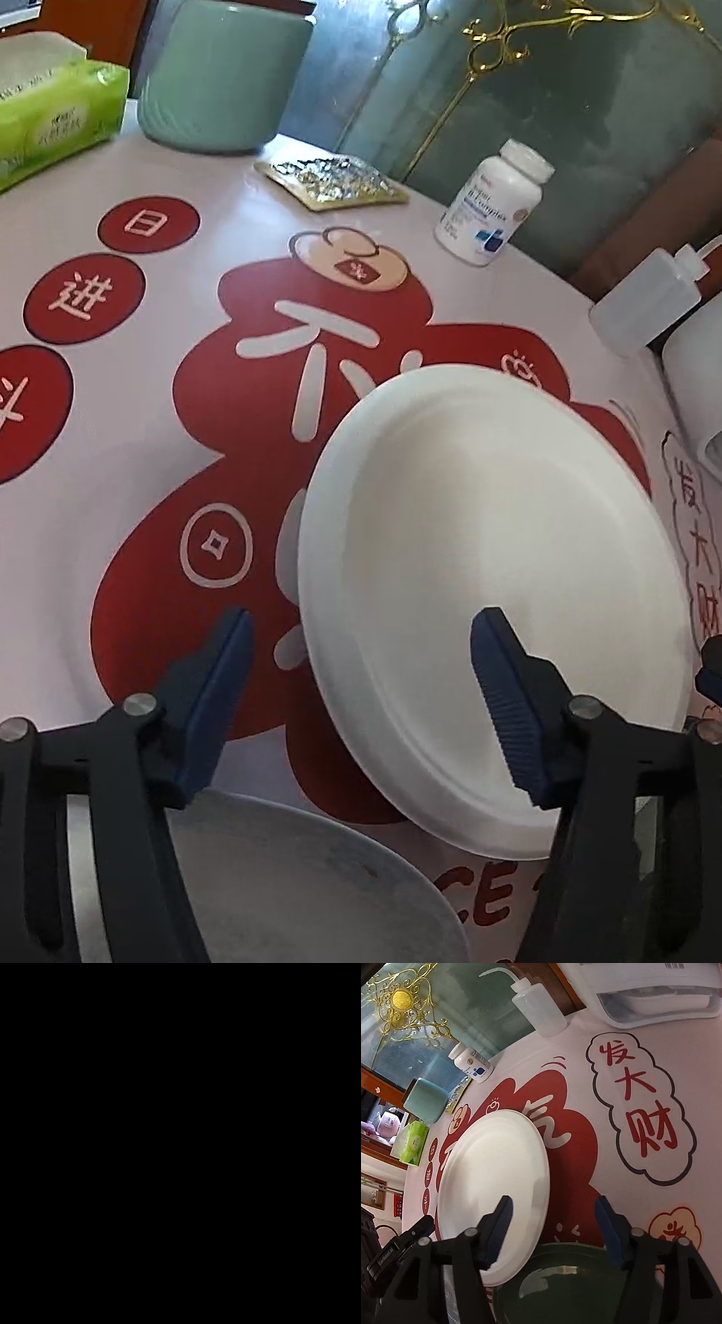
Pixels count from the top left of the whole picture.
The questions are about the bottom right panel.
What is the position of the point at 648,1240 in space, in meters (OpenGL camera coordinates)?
(0.049, -0.045, -0.057)

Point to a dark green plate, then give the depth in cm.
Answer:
(561, 1282), 10.4 cm

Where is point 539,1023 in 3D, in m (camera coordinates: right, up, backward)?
(-0.008, 0.221, -0.256)

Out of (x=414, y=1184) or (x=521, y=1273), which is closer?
(x=521, y=1273)

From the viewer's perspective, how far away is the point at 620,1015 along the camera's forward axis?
0.556 feet

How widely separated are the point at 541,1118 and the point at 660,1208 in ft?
0.524

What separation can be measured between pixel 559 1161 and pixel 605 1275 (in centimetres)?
11.4

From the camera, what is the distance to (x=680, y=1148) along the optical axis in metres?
0.107

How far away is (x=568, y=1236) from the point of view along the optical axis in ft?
0.435

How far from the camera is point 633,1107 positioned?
0.475 feet

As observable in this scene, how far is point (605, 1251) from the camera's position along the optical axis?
93 millimetres

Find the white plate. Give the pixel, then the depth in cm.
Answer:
(492, 1174), 21.2 cm

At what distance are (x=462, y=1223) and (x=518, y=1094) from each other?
0.695 ft

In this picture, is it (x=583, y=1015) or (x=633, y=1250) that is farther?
(x=583, y=1015)

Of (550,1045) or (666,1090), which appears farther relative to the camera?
(550,1045)

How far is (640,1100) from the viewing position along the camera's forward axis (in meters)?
0.143

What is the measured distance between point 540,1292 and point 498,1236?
0.092 meters

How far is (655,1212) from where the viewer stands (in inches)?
4.00

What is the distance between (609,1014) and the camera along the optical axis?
0.168 meters
